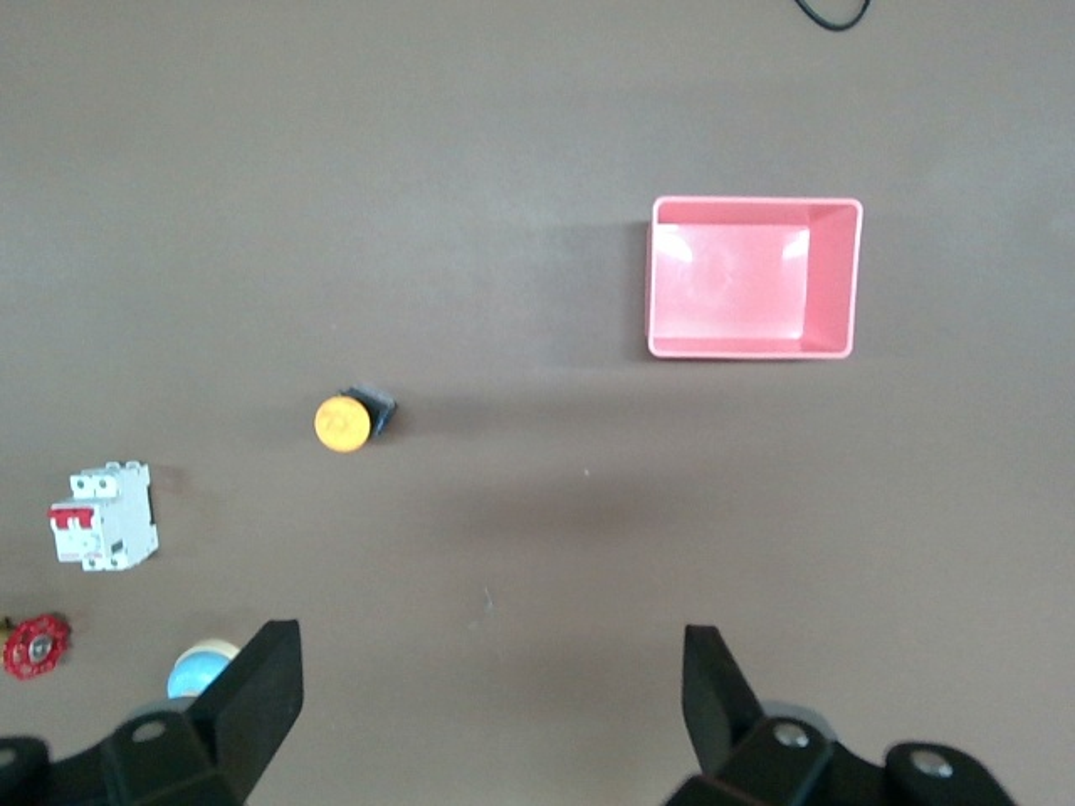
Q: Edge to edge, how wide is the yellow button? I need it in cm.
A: 3.9
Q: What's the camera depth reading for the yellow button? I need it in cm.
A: 45.7
